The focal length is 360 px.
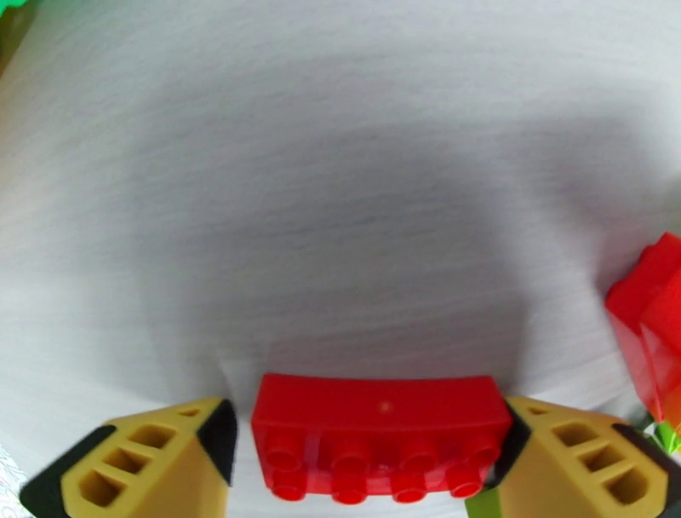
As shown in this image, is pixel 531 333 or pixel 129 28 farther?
pixel 531 333

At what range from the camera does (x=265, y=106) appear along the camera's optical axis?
66mm

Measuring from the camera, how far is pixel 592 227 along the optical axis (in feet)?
0.248

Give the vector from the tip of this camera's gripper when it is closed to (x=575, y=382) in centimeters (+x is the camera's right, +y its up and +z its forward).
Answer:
(7.1, 0.7, 0.2)

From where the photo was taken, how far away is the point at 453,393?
0.270ft

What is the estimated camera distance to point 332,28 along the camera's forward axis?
0.061m

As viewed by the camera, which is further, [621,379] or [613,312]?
[621,379]

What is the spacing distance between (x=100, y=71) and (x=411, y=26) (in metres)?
0.074

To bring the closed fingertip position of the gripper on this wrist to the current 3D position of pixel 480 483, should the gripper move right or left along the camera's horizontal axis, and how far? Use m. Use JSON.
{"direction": "right", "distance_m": 0.031}

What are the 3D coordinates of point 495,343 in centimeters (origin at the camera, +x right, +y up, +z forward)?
(3.8, -2.3, 8.5)

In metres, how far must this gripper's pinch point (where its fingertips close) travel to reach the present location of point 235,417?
0.036

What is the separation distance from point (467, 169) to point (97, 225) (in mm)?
90

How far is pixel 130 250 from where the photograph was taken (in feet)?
0.247

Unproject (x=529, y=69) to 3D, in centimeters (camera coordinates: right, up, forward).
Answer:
(4.0, 4.2, 6.4)

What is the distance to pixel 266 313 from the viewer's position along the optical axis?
8.1 centimetres

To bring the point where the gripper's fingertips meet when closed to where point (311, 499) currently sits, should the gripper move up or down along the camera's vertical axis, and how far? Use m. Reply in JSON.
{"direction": "down", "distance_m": 0.041}

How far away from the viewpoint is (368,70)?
0.064 meters

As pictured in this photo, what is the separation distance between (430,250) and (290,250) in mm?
30

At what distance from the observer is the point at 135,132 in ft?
0.218

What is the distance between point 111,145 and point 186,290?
0.041 m

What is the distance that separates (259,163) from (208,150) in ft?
0.039

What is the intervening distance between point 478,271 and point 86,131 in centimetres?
10.2

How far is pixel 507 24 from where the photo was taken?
6.0cm

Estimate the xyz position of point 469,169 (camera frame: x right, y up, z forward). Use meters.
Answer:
(0.025, 0.018, 0.071)
